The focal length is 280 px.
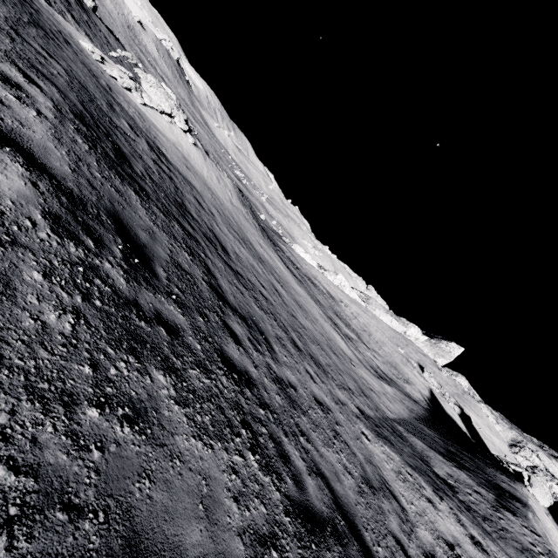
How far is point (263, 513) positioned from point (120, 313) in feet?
8.47

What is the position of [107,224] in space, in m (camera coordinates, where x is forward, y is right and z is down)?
(3.87, -2.37, -0.76)

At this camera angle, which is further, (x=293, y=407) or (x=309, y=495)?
(x=293, y=407)

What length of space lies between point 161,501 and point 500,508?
682 inches

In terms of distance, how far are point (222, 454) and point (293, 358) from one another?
5.42m

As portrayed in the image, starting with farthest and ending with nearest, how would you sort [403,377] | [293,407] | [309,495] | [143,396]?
[403,377] → [293,407] → [309,495] → [143,396]

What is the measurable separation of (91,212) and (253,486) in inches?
154

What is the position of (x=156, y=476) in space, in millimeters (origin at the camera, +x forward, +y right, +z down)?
(2117, -930, 1499)

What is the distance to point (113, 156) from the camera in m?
5.99

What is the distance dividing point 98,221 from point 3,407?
9.00 ft

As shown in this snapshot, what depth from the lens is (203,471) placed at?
8.41 ft

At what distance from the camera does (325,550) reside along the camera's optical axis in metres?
3.52

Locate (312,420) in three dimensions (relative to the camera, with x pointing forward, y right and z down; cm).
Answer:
(639, 77, 325)

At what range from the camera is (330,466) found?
18.3ft

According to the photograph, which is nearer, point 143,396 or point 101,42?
point 143,396

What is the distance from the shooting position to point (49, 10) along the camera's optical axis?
1495 centimetres

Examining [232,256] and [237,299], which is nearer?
[237,299]

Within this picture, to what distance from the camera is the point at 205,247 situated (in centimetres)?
777

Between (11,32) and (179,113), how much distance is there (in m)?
12.5

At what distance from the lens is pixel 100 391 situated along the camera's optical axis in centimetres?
216

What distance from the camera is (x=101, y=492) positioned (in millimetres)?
1727

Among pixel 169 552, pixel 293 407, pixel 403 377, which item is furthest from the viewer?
pixel 403 377

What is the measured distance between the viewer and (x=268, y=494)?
126 inches
